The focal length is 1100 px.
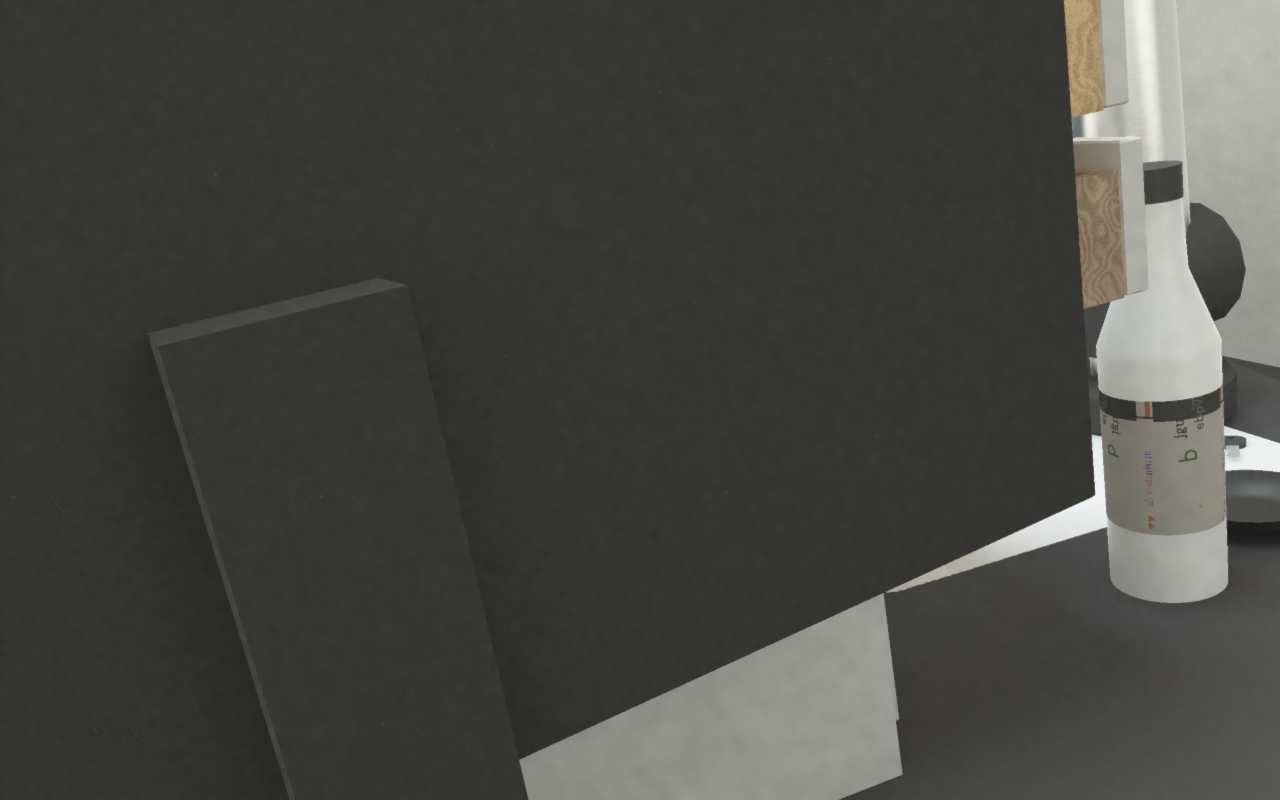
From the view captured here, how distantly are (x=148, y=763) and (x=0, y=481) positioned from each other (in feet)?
0.257

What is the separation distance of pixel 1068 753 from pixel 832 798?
0.107m

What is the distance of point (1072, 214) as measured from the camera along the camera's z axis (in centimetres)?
39.1

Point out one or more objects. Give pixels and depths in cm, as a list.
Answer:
- bottle [1164,419]: 56.4 cm

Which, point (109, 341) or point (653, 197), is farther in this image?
point (653, 197)

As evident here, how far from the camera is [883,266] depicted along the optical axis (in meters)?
0.354

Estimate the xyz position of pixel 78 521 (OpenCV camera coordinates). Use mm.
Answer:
(-129, 28, 253)

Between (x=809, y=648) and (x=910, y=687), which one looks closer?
(x=809, y=648)

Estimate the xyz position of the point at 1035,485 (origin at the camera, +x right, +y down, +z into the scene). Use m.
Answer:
(0.146, 0.032, 0.405)

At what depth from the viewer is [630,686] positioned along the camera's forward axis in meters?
0.333

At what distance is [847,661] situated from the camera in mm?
472

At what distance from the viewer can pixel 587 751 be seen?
0.440 m

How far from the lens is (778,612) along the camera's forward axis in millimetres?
356

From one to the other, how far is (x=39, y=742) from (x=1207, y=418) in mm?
535

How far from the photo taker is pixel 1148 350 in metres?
0.558

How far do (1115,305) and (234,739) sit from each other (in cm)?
48.0

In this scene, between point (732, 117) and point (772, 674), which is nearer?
point (732, 117)

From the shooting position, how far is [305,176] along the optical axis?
264mm
